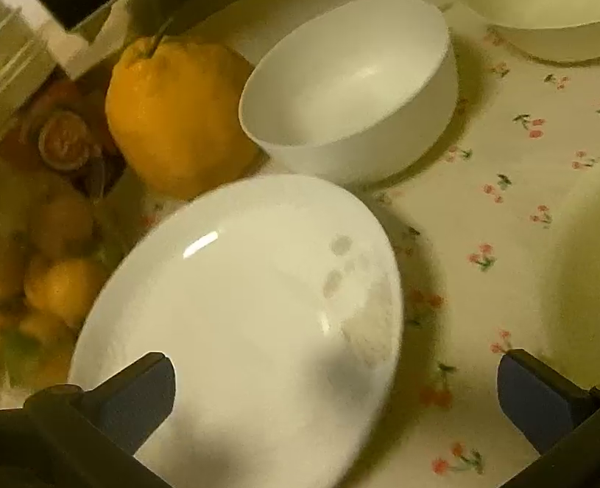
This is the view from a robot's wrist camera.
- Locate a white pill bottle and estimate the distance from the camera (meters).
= not in frame
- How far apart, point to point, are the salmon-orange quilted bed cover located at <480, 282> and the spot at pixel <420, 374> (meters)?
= not visible
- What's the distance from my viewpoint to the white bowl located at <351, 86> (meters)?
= 0.303
